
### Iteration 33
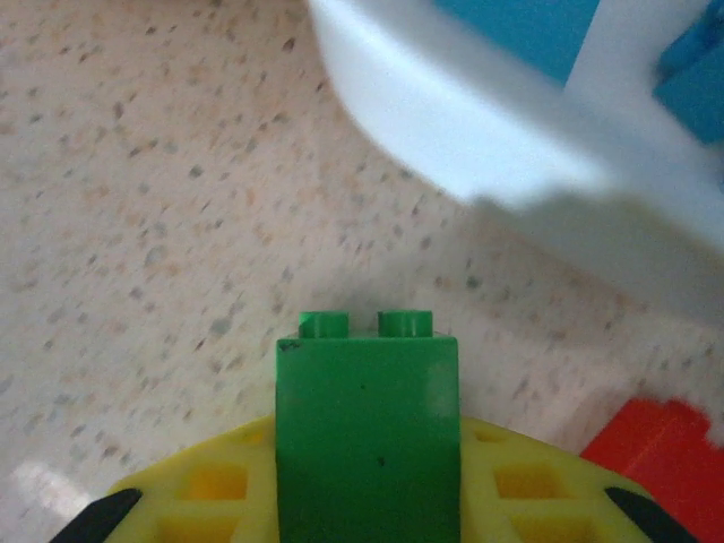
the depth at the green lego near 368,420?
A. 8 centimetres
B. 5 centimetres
A.
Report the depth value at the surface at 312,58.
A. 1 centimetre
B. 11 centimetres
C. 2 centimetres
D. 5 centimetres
B.

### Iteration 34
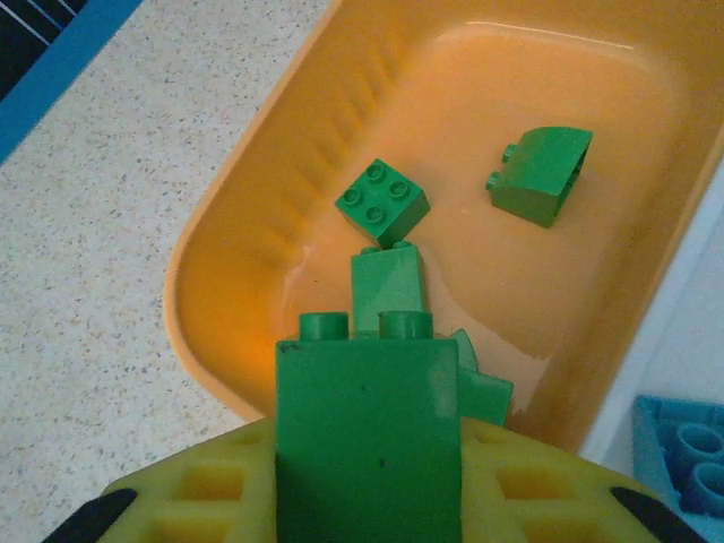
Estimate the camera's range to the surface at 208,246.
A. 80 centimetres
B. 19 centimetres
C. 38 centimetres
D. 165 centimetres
B.
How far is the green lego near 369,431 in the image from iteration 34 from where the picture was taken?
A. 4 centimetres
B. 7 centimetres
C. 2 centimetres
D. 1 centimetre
B.

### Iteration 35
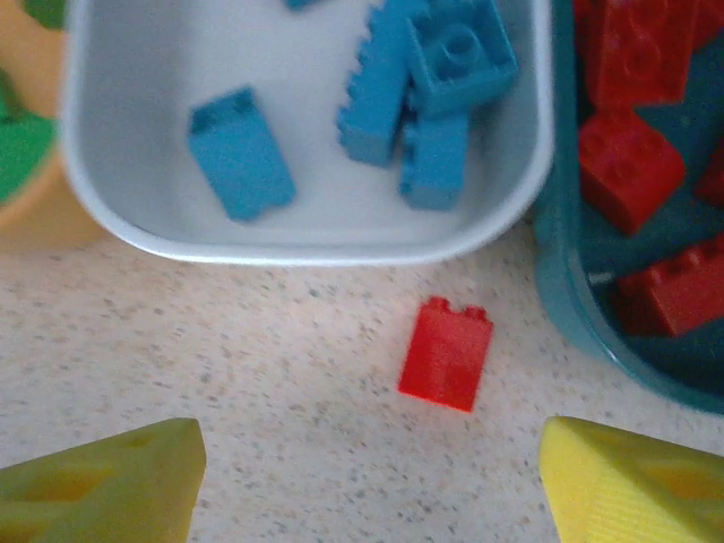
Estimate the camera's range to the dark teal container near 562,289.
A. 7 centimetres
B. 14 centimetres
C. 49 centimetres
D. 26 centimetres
B.
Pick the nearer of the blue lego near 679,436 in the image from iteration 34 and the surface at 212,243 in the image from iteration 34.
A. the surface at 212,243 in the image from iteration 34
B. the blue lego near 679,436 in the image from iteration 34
B.
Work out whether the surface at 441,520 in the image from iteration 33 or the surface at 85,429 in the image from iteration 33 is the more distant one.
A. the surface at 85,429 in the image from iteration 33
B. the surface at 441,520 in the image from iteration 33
A.
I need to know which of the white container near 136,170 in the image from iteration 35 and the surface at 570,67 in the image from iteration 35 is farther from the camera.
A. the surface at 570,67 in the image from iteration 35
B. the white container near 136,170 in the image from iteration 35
B.
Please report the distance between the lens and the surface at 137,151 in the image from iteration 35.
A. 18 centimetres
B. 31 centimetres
A.
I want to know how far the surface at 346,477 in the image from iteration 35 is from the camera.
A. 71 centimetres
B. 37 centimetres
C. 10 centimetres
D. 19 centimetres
D.
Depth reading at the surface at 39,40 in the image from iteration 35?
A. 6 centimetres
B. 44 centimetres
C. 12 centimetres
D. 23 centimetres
D.
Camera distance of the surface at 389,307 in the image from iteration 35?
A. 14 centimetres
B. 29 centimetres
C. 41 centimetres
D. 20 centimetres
D.
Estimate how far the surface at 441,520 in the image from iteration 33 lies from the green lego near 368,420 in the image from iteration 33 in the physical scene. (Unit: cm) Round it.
2 centimetres.
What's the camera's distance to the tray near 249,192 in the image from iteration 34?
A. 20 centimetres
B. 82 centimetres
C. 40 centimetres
A.
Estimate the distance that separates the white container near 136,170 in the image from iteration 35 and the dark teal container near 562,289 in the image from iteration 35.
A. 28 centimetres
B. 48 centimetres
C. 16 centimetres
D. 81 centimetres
C.
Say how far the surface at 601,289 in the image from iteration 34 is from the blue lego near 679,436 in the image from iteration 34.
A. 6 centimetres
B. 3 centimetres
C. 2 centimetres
A.
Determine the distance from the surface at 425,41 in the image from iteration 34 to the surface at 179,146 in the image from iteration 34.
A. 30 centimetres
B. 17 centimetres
B.
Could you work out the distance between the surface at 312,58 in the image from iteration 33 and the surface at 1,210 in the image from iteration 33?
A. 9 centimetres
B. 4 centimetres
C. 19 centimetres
A.
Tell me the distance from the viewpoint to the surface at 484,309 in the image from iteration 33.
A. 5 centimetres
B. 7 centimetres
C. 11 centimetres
C.
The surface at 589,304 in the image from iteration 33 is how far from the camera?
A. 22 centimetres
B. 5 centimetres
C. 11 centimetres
C.
